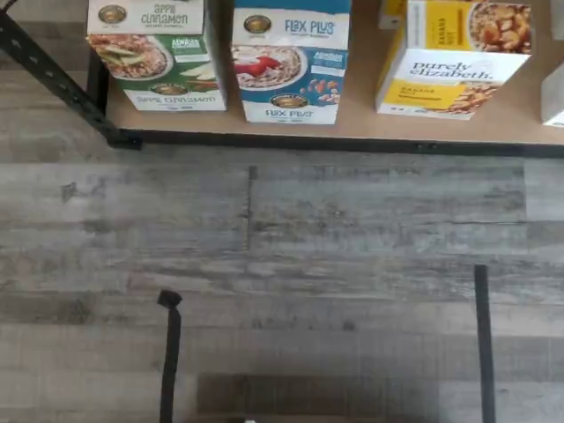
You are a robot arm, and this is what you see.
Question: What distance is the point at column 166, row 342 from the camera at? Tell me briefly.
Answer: The point at column 166, row 342 sits about 795 millimetres away.

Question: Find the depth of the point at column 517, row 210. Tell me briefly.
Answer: It's roughly 811 millimetres from the lens.

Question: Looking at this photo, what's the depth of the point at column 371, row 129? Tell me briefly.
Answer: 756 millimetres or so.

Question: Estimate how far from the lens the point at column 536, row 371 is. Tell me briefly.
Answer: Around 776 millimetres.

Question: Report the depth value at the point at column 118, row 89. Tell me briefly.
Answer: 767 millimetres, roughly.

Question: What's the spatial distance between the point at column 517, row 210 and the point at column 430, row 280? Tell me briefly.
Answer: Estimated: 172 millimetres.

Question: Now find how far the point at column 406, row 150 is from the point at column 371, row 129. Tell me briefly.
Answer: Estimated: 80 millimetres.

